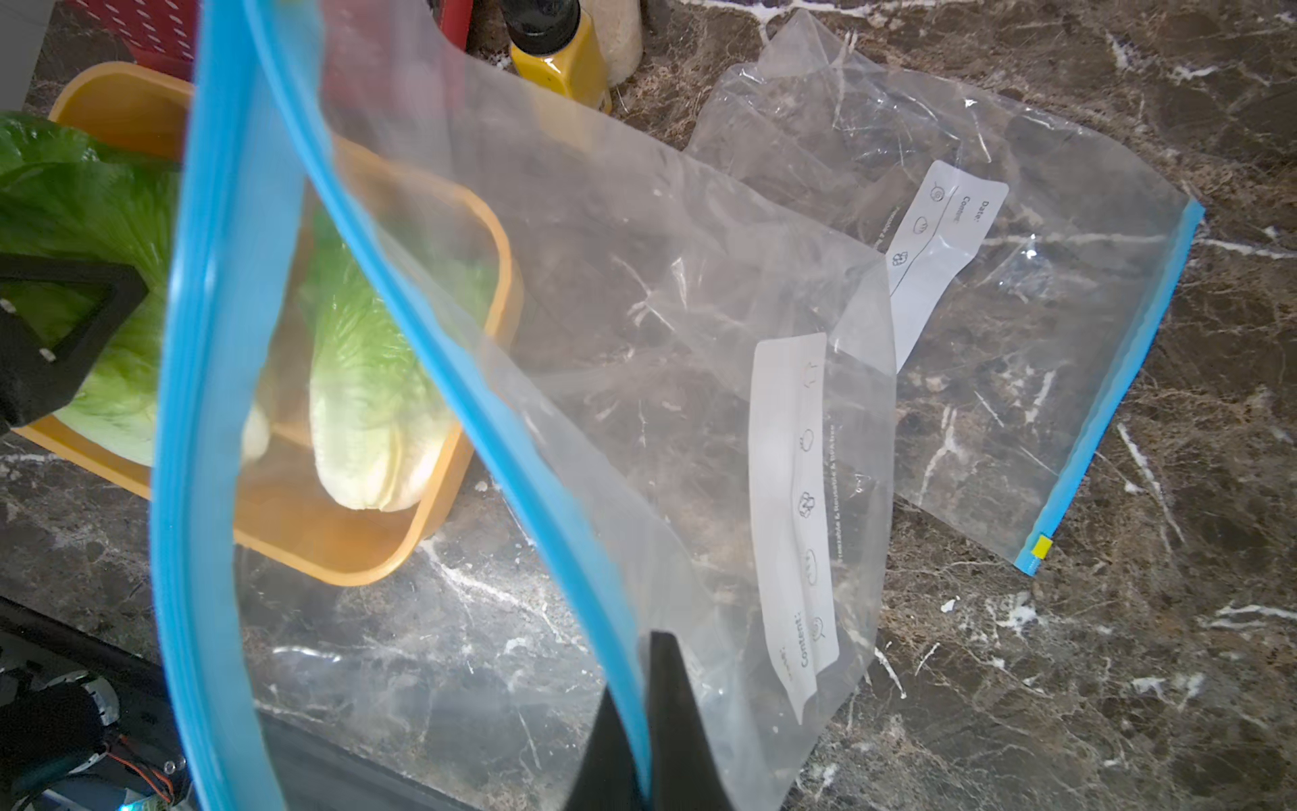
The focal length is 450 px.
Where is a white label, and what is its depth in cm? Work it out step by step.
Position in the image: (956, 204)
Opposite edges: (890, 244), (953, 278)
Size in pixels = √((953 − 890)² + (278 − 244)²) = 72 px
Actual size ≈ 4.9 cm
Distance = focal length × actual size ÷ size in pixels = 450 × 4.9 ÷ 72 = 30.6 cm
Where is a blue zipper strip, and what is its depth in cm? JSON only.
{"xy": [1137, 345], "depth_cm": 31.3}
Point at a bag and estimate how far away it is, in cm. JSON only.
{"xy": [1033, 234], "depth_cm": 32.2}
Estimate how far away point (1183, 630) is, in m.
0.31
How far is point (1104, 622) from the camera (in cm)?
31.4
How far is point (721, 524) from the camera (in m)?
0.34
